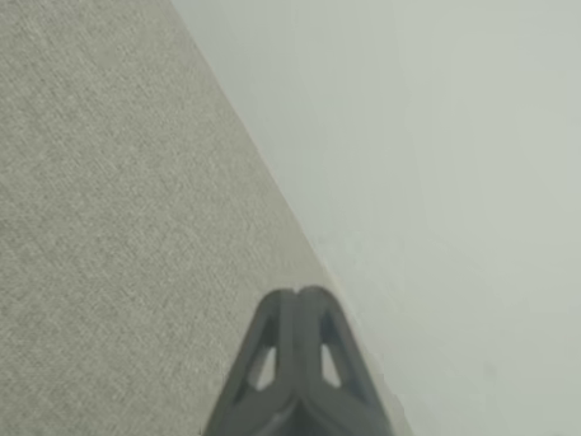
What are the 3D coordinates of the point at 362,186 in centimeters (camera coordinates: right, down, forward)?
(8.0, -3.4, 67.3)

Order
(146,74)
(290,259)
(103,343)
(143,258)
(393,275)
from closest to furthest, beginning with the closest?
(103,343) → (143,258) → (146,74) → (290,259) → (393,275)

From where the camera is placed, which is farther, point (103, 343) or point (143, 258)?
point (143, 258)

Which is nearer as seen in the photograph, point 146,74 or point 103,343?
point 103,343

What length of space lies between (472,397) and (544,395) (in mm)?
95

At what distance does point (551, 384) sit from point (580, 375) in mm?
38

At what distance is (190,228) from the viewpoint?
29.9 centimetres

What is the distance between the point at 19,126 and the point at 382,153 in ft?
1.54

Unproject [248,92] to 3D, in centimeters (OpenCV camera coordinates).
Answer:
(-4.0, -12.6, 63.6)

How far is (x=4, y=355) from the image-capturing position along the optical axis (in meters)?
0.18

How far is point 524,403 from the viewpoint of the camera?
799 mm

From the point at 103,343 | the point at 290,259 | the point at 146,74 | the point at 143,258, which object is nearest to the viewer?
the point at 103,343

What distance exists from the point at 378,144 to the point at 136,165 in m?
0.40

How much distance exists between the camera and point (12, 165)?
21.5cm

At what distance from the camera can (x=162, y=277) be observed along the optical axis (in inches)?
10.38

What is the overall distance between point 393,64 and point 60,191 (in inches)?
17.38

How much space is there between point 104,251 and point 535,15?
48.6 centimetres

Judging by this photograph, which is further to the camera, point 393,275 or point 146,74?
point 393,275

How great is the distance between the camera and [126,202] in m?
0.26

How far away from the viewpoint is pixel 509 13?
0.57 metres

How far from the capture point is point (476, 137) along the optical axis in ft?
2.07

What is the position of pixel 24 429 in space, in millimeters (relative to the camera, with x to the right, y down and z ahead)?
(-78, 62, 182)

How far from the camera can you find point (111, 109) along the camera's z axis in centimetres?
27.9
